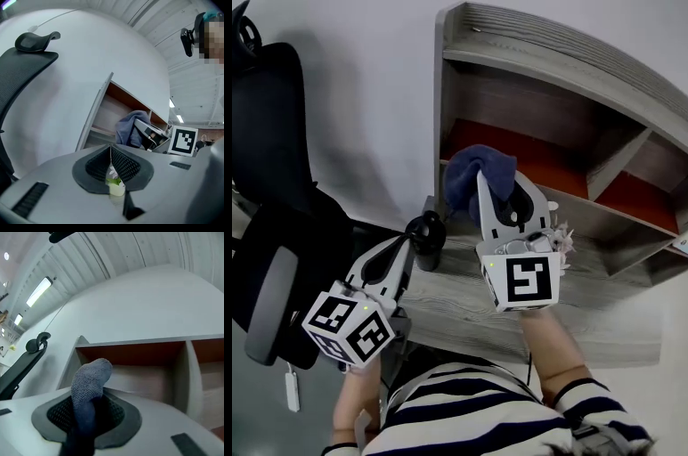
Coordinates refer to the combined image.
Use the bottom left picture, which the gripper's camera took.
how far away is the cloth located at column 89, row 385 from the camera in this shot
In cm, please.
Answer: approx. 7cm
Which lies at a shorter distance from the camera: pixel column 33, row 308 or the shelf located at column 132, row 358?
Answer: the shelf located at column 132, row 358
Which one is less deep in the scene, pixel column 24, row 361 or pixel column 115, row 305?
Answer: pixel column 24, row 361
